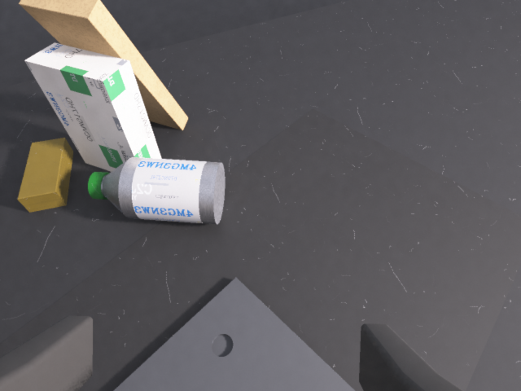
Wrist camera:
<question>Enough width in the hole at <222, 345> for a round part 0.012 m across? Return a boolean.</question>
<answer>True</answer>
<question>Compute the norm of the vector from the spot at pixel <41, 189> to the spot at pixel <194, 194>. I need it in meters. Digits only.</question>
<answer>0.187</answer>
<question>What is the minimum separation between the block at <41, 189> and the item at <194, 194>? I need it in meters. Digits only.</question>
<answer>0.046</answer>
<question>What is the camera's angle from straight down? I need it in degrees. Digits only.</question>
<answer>39</answer>
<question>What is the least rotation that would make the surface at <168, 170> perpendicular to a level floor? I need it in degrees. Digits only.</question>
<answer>88</answer>
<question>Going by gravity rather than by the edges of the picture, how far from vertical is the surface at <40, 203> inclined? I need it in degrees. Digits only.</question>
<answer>0</answer>
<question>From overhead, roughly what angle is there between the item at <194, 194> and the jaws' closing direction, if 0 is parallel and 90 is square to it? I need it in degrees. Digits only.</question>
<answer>3</answer>
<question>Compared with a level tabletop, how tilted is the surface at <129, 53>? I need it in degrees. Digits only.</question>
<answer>90</answer>
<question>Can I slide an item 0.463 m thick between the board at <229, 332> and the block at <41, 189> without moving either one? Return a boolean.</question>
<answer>False</answer>
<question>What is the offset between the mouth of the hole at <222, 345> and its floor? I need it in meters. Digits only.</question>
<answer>0.004</answer>
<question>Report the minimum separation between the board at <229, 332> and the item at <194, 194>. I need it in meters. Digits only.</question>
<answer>0.060</answer>
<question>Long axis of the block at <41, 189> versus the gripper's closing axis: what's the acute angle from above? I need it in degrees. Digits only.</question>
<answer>74</answer>
